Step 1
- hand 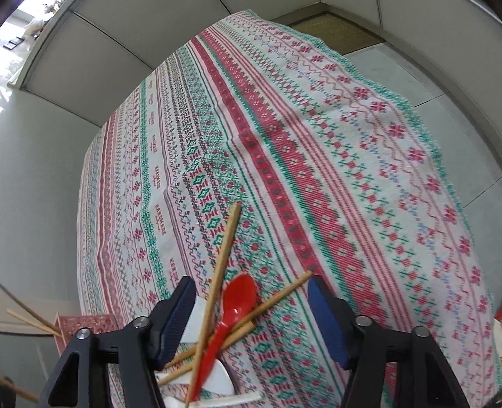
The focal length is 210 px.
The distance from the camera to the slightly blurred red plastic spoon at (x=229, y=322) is 16.4 centimeters.
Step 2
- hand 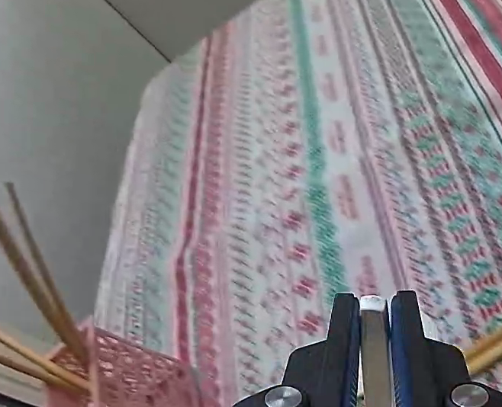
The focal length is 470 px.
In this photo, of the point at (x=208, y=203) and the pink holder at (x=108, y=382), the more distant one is the point at (x=208, y=203).
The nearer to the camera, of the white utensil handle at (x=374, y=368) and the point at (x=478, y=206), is the white utensil handle at (x=374, y=368).
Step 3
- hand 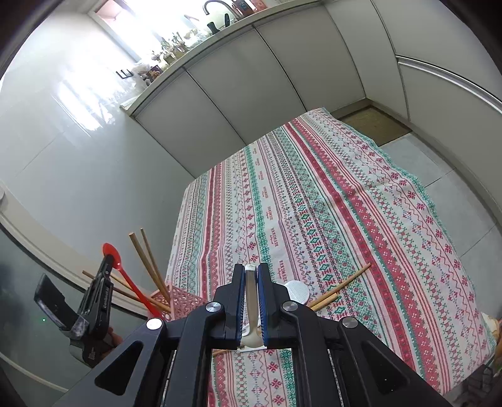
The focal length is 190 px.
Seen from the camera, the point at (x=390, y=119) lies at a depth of 76.0 centimeters.
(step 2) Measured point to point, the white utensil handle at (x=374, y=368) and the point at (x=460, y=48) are 31.1 centimeters apart.
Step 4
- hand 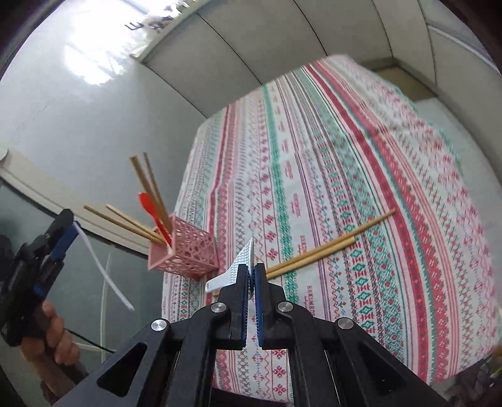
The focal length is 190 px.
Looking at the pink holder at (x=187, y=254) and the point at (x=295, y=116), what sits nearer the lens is the pink holder at (x=187, y=254).
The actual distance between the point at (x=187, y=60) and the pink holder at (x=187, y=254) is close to 101.2 centimeters.
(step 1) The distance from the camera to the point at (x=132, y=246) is 25.8 centimeters.
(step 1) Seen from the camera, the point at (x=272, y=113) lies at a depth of 21.1 centimeters.
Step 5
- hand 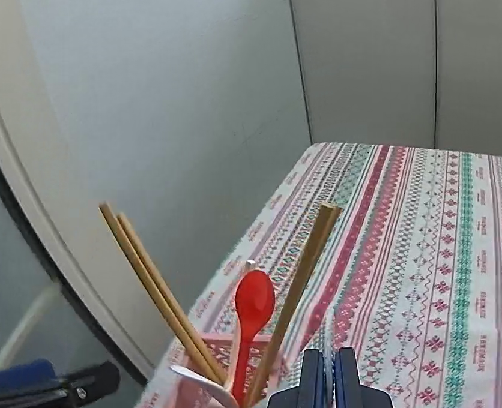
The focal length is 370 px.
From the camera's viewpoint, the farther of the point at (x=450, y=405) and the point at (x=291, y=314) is the point at (x=450, y=405).
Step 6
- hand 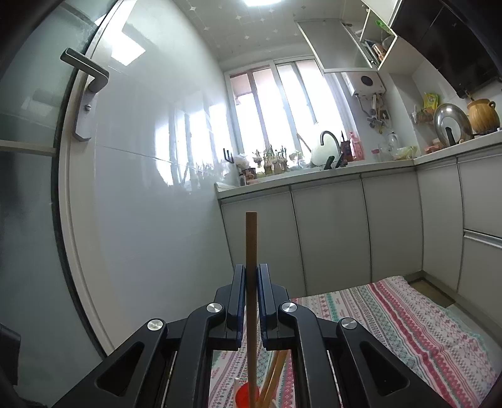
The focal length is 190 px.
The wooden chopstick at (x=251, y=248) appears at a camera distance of 12.1 centimeters.
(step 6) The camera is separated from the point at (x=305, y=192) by 99.7 centimeters.
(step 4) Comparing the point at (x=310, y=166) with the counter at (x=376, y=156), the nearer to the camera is the counter at (x=376, y=156).
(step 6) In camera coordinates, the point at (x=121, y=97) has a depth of 41.2 centimeters.
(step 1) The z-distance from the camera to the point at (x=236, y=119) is 23.7 centimeters.
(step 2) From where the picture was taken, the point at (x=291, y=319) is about 32.3 centimeters away.
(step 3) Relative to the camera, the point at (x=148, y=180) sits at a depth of 81.7 centimeters.
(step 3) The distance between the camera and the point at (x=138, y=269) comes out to 59.6 centimeters.
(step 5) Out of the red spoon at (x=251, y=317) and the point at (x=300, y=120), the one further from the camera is the point at (x=300, y=120).
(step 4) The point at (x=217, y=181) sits 44.2 centimeters from the camera.
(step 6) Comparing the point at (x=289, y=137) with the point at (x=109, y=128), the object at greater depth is the point at (x=289, y=137).
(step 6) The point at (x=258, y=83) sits 168.1 centimeters from the camera.
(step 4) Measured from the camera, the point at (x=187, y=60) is 70.6 centimeters away.
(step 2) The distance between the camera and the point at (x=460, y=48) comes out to 34.4 centimeters.
